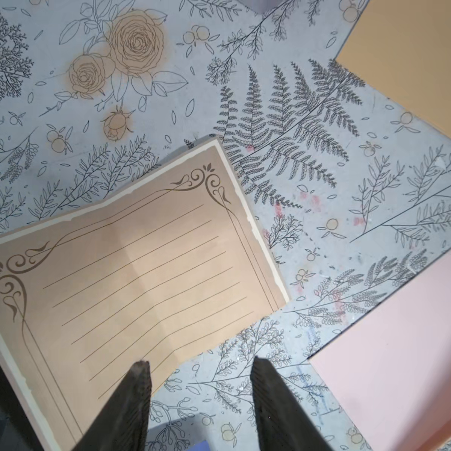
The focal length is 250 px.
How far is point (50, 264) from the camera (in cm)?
16.3
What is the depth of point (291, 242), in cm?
19.0
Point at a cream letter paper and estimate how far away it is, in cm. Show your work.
Position in the image: (144, 276)
Edge pixels: (86, 207), (167, 377)
Size in pixels = sqrt((167 - 86)^2 + (377 - 207)^2) = 188 px
True size ≈ 13.4 cm
Depth = focal length * true size / size in pixels = 250 * 13.4 / 188 = 17.8 cm
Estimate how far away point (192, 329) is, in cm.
19.5
